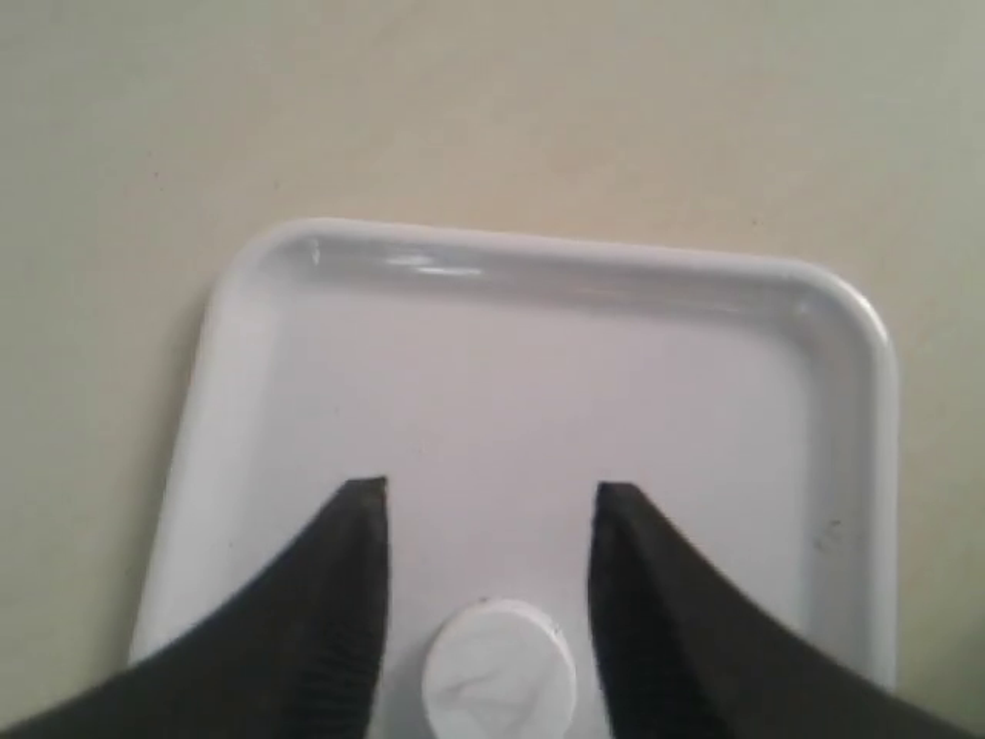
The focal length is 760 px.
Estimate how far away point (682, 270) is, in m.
0.226
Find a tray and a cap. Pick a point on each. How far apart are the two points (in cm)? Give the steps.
Tray: at (616, 308), depth ≈ 22.9 cm
Cap: at (496, 675), depth ≈ 20.2 cm
Difference across the image ≈ 10.5 cm
Depth difference = 22.9 - 20.2 = 2.7 cm
Straight-line distance = sqrt(difference across the image^2 + depth difference^2) = sqrt(10.5^2 + 2.7^2) = 10.8 cm
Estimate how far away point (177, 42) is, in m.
0.264
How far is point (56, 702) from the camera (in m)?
0.221
